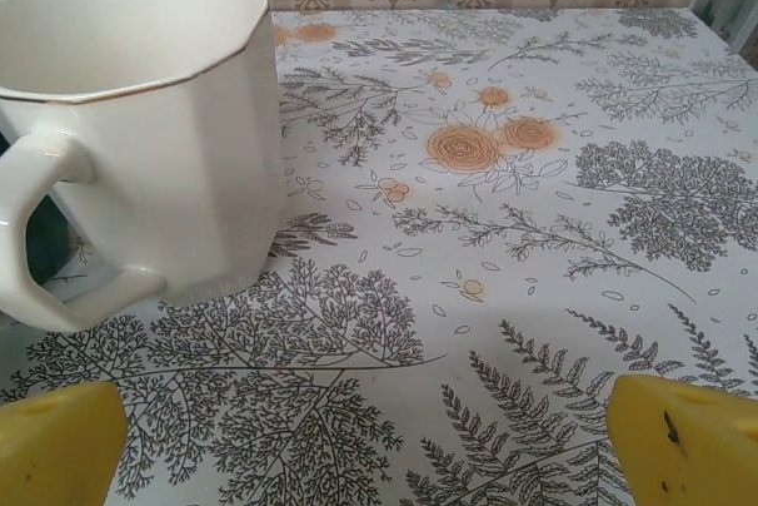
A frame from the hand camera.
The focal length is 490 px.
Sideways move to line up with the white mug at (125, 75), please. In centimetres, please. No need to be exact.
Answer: left by 9 cm
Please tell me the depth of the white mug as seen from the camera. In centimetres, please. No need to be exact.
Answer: 17 cm
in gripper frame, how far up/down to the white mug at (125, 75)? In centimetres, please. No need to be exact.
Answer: up by 4 cm
